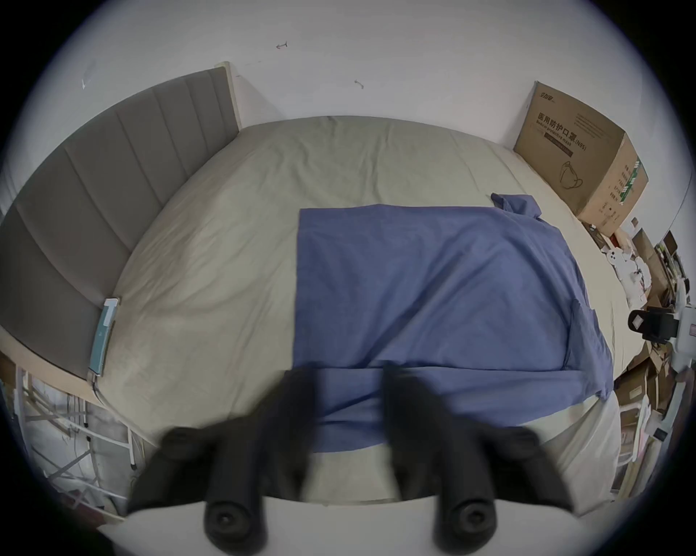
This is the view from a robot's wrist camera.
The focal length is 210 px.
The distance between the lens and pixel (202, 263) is 0.288 meters.
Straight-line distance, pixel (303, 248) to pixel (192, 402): 0.264 meters.
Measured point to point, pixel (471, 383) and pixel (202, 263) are 0.401 meters apart.
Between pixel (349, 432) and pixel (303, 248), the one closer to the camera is pixel (349, 432).
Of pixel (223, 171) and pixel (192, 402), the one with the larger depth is pixel (223, 171).
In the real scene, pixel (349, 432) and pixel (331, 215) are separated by 0.312 meters, point to point.
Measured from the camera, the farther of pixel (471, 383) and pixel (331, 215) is pixel (331, 215).
